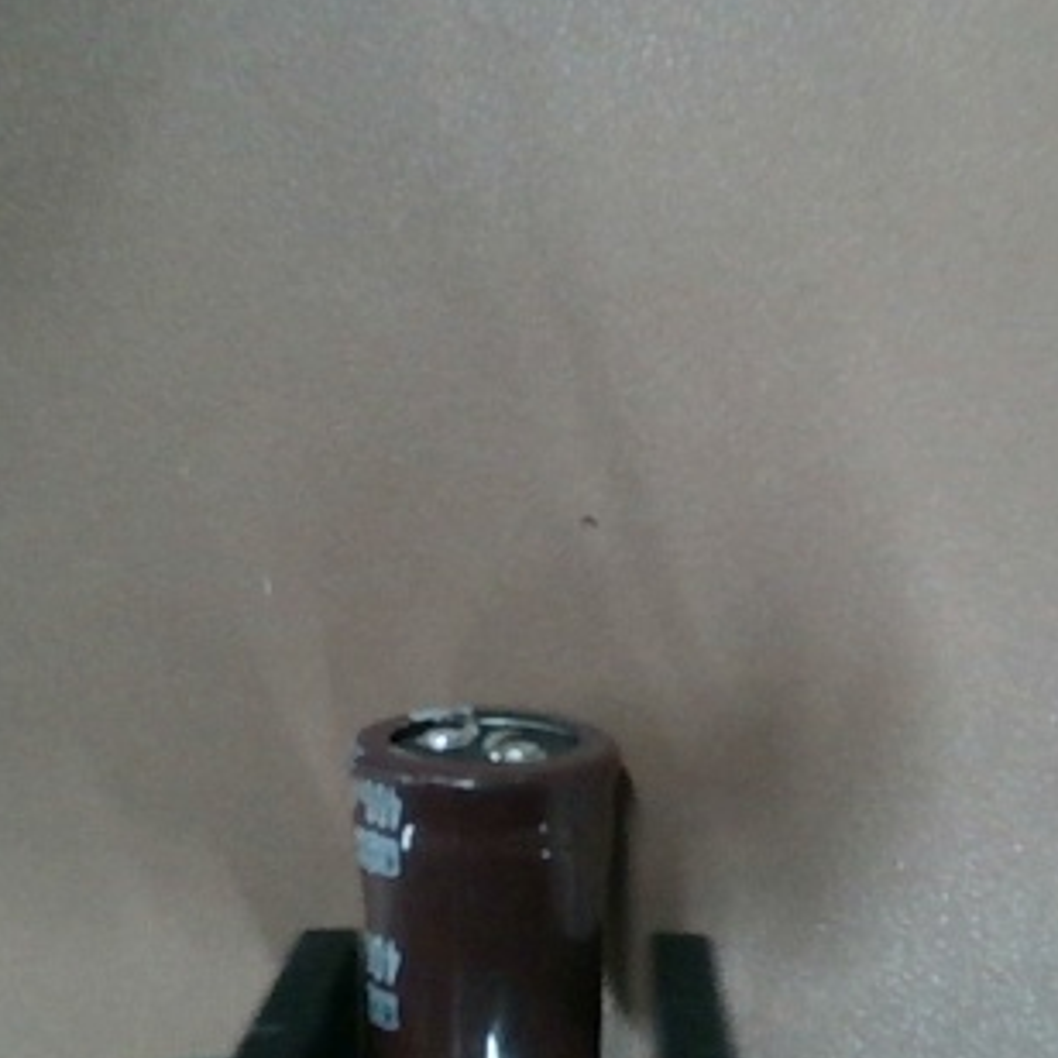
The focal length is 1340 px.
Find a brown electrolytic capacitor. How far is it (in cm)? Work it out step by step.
Pixel: (486, 808)
Edge pixels: (365, 1016), (599, 1016)
Apparent size = 599 - 365 = 234 px
Physical size ≈ 2.5 cm
Distance = focal length × physical size / apparent size = 1340 × 2.5 / 234 = 14.3 cm
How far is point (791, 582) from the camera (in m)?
0.16
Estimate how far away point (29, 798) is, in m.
0.17
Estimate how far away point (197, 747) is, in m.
0.16
